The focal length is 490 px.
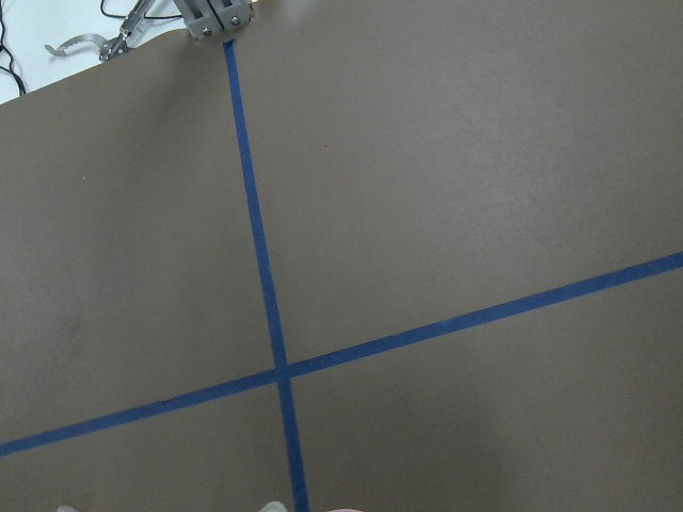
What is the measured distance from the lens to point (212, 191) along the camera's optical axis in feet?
1.475

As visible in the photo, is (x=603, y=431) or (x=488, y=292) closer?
(x=603, y=431)

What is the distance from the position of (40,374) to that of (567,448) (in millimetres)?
414

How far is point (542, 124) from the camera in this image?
39.4cm

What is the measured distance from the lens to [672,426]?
296 mm

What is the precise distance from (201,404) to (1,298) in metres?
0.242

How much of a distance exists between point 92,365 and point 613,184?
435 mm

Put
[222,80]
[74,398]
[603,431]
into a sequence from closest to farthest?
[603,431], [74,398], [222,80]

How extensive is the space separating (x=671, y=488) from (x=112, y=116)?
0.568 meters

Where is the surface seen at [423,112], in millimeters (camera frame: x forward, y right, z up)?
(426, 70, 123)

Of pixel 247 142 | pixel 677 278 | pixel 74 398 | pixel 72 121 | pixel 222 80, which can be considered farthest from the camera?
pixel 72 121

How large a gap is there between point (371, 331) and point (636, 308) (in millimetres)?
179

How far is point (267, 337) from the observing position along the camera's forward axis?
0.382m

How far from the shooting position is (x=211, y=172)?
459 mm

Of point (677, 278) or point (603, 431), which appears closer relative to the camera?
point (603, 431)

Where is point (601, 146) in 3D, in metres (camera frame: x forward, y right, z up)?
(0.375, 0.198, 0.082)

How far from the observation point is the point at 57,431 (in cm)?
39.6

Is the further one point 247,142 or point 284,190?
point 247,142

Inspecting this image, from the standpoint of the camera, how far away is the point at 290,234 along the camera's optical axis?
0.412 meters

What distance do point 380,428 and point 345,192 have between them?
0.190m

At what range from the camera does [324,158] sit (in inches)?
17.05

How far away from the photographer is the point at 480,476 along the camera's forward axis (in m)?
0.311

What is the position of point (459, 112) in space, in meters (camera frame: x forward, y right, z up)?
(0.417, 0.100, 0.120)
